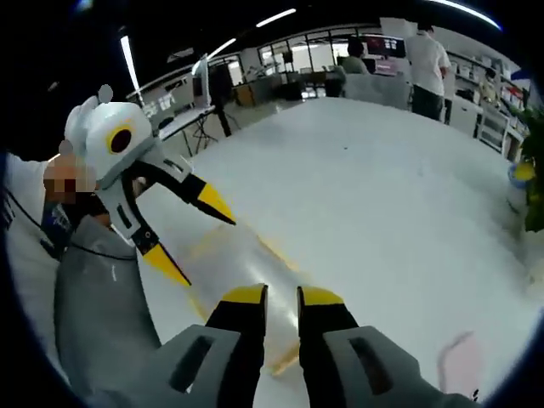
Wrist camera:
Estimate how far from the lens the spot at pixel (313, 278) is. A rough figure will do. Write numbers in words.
Twenty-three centimetres
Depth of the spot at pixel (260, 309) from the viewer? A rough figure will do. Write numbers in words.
Eight centimetres
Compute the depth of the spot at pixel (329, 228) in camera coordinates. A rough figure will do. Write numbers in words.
Twenty-eight centimetres
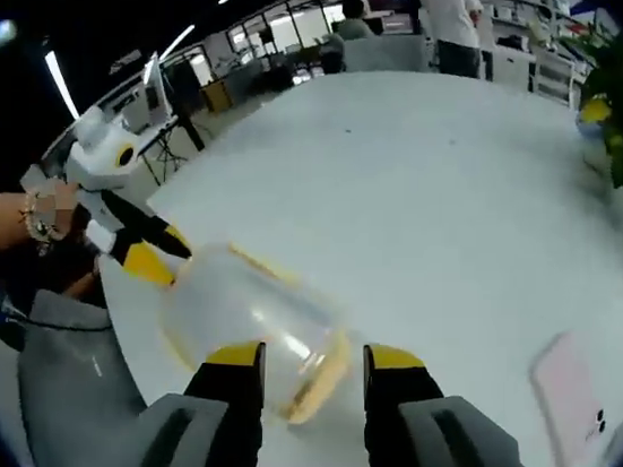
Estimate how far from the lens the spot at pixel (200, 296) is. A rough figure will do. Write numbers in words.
Twenty-nine centimetres
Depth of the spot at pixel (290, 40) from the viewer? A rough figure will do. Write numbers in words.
Three hundred ninety-seven centimetres
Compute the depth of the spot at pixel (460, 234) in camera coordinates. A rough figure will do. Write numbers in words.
Twenty-four centimetres
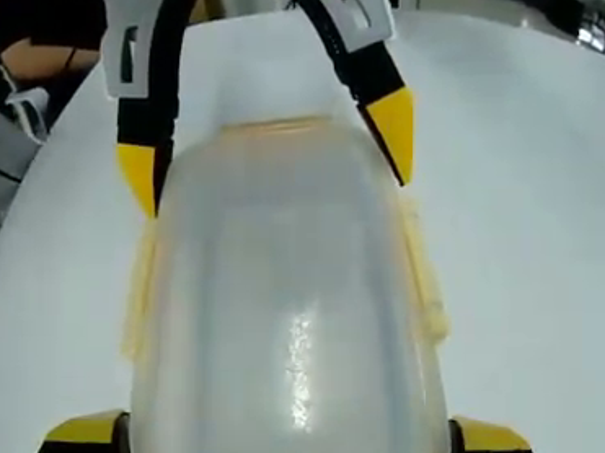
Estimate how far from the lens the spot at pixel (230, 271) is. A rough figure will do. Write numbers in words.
Seventeen centimetres
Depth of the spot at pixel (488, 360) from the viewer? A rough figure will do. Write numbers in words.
Seventeen centimetres
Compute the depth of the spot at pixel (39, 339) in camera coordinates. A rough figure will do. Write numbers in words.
Eighteen centimetres
